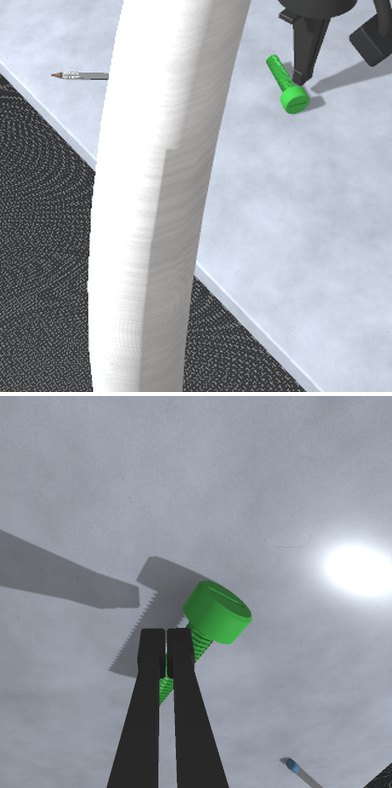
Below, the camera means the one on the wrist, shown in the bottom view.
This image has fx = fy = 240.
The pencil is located 9.0 inches from the end effector's fingertips.
